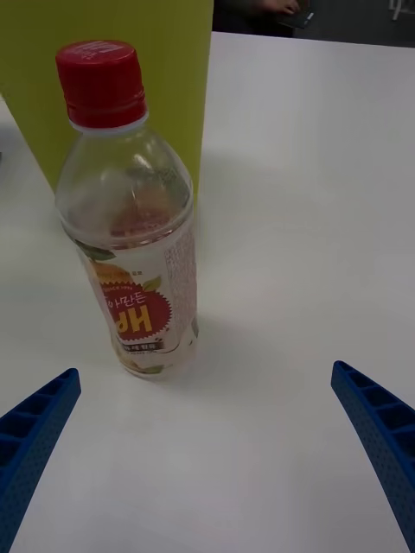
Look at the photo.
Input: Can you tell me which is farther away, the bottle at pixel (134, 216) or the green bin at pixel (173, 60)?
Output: the green bin
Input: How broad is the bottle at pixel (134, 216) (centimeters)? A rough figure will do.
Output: 6 centimeters
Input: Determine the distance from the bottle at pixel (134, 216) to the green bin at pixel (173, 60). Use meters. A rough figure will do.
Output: 0.17 meters
